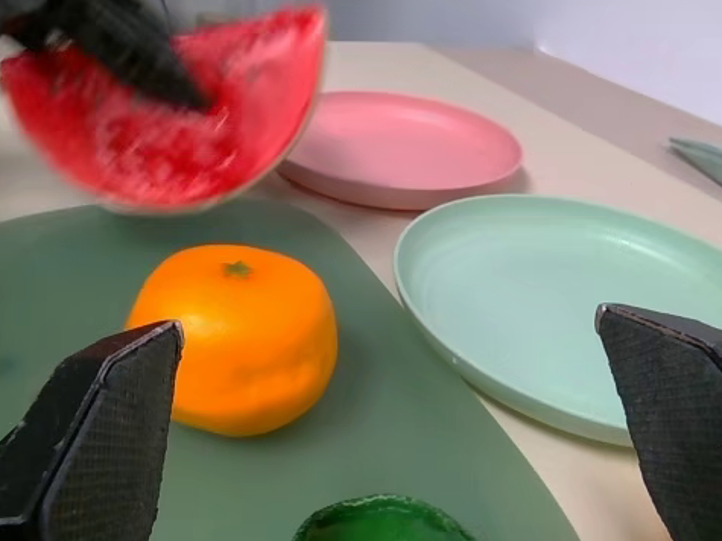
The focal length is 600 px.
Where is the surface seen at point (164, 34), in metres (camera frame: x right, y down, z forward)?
(-0.093, -0.112, 0.283)

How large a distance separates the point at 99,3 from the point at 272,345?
185 mm

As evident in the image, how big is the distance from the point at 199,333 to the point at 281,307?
0.029m

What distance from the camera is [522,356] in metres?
0.276

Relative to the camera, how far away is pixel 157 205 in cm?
28.8

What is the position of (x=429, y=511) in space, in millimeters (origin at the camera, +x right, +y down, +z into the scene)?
(17, 60, 148)

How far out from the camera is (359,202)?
0.385 meters

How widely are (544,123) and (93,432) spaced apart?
0.604 meters

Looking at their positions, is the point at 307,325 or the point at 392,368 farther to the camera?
the point at 392,368

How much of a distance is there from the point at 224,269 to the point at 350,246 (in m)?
0.143

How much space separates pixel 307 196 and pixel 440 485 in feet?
0.765

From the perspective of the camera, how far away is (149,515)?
3.17 inches

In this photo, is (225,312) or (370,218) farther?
(370,218)

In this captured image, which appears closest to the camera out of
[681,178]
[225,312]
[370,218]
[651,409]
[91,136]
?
[651,409]

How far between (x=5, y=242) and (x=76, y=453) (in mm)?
288

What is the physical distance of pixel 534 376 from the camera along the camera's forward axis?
26.5cm

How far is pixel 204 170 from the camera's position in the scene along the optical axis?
295mm

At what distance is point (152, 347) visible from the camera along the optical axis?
0.086m

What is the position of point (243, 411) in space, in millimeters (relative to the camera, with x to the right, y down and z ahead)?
(-38, 45, 189)

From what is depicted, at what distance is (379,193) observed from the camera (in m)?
0.379

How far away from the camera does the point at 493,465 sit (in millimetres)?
218

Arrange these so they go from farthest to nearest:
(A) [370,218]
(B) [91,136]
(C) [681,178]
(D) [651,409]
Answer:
(C) [681,178], (A) [370,218], (B) [91,136], (D) [651,409]

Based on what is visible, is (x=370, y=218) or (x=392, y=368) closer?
(x=392, y=368)
